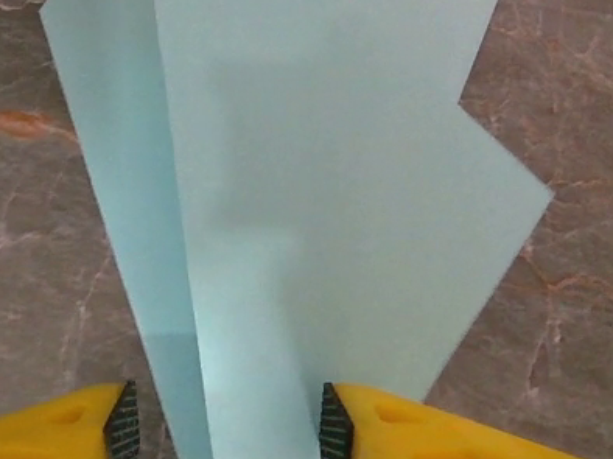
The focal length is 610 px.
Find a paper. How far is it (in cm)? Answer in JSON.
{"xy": [315, 221], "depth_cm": 12.7}
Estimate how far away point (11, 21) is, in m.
0.137
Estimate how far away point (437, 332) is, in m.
0.125
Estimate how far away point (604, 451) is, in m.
0.121
